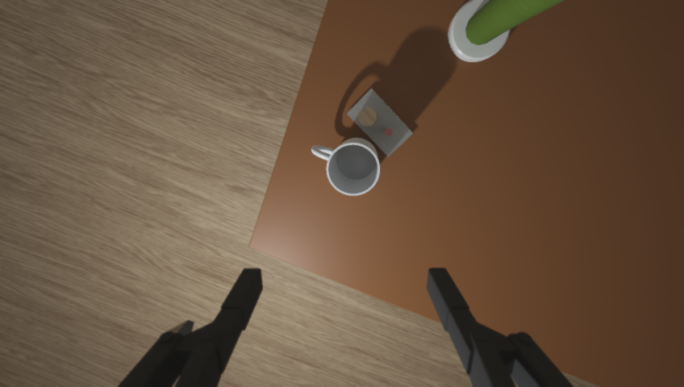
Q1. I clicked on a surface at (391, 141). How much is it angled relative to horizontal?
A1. 0°

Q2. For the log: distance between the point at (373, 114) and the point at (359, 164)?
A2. 0.10 meters

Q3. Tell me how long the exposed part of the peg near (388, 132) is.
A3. 0.04 meters

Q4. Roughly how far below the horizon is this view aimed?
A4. 74°

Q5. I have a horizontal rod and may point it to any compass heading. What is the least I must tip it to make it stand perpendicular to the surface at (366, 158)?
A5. 90°

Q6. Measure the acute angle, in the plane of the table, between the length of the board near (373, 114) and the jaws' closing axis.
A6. 45°

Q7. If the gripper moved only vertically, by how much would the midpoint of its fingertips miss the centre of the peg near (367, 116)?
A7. 0.08 meters

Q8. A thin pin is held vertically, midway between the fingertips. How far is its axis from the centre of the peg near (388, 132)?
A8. 0.07 meters

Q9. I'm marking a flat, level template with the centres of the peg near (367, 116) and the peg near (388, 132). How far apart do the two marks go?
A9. 0.04 meters

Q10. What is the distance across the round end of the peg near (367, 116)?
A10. 0.03 meters

